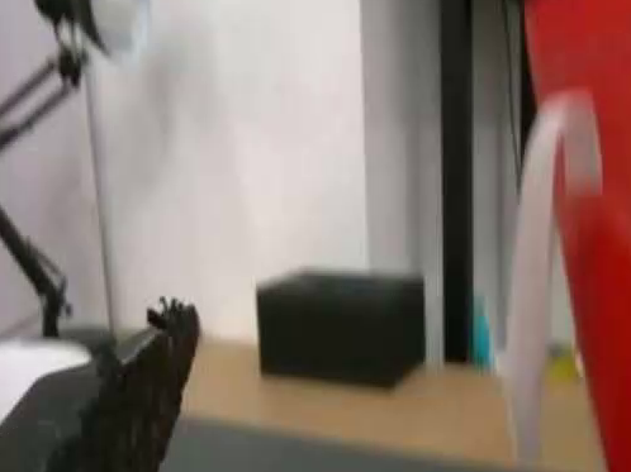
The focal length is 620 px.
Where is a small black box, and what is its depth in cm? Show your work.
Location: (350, 328)
Endpoints: (258, 324), (425, 333)
Size in pixels = sqrt((425 - 258)**2 + (333 - 324)**2) = 167 px
Actual size ~ 22.9 cm
Depth = focal length * actual size / size in pixels = 620 * 22.9 / 167 = 85.0 cm
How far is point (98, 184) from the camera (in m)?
1.082
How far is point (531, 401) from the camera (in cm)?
28.3
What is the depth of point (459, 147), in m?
0.961
